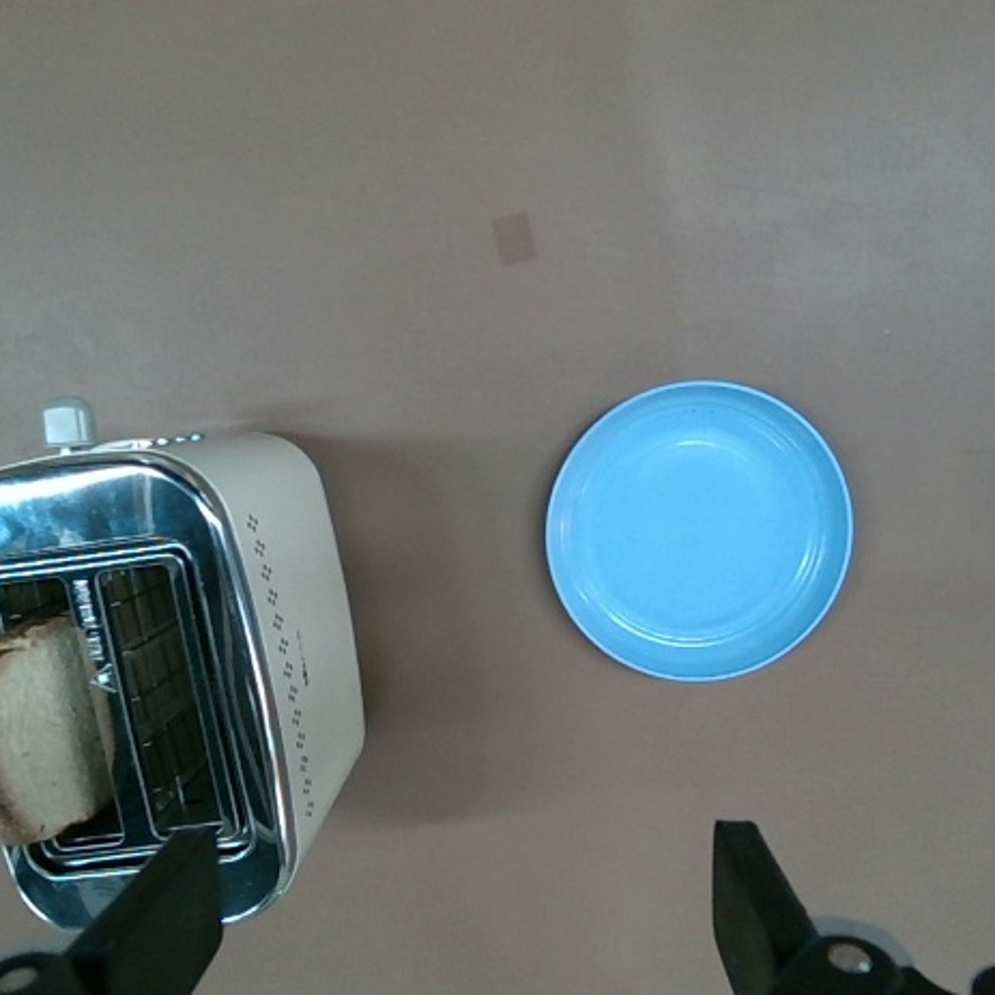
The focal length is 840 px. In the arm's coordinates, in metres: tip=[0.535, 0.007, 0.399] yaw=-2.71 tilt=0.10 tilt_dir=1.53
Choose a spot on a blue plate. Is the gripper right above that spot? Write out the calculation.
Blue plate: pixel (701, 506)
Going straight down, the gripper lands at: (537, 508)
Gap right in the image ≈ 0.110 m
Gap up in the image ≈ 0.001 m
Image right, in the arm's axes = (cos(yaw), sin(yaw)) = (cos(-2.71), sin(-2.71)) = (-0.908, -0.418)
Image up, in the arm's axes = (-sin(yaw), cos(yaw)) = (0.418, -0.908)
Move = gap right × image right + gap up × image up = 0.110 × (-0.908, -0.418) + 0.001 × (0.418, -0.908) = (-0.099, -0.047) m
New position = tip + move = (0.535, 0.007) + (-0.099, -0.047) = (0.436, -0.040) m
Length of the move = √((-0.099)² + (-0.047)²) = 0.110 m
Lined up (within 0.02 m)? 0.110 ≥ 0.02, so no
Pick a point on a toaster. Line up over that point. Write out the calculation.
Toaster: pixel (185, 549)
Going straight down, the gripper lands at: (537, 508)
Gap right in the image ≈ -0.159 m
Gap up in the image ≈ 0.013 m (measured in the arm's xy plane; from this camera angle, the point appears below the landing spot)
Image right, in the arm's axes = (cos(yaw), sin(yaw)) = (cos(-2.71), sin(-2.71)) = (-0.908, -0.418)
Image up, in the arm's axes = (-sin(yaw), cos(yaw)) = (0.418, -0.908)
Move = gap right × image right + gap up × image up = -0.159 × (-0.908, -0.418) + 0.013 × (0.418, -0.908) = (0.150, 0.055) m
New position = tip + move = (0.535, 0.007) + (0.150, 0.055) = (0.685, 0.062) m
Length of the move = √(0.150² + 0.055²) = 0.160 m
Already lined up (within 0.02 m)? 0.160 ≥ 0.02, so no
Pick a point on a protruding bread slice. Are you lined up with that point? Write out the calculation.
Protruding bread slice: pixel (24, 714)
Going straight down, the gripper lands at: (537, 508)
Gap right in the image ≈ -0.231 m
Gap up in the image ≈ -0.060 m
Image right, in the arm's axes = (cos(yaw), sin(yaw)) = (cos(-2.71), sin(-2.71)) = (-0.908, -0.418)
Image up, in the arm's axes = (-sin(yaw), cos(yaw)) = (0.418, -0.908)
Move = gap right × image right + gap up × image up = -0.231 × (-0.908, -0.418) + (-0.060) × (0.418, -0.908) = (0.185, 0.151) m
New position = tip + move = (0.535, 0.007) + (0.185, 0.151) = (0.720, 0.158) m
Length of the move = √(0.185² + 0.151²) = 0.239 m
Lined up (within 0.02 m)? 0.239 ≥ 0.02, so no
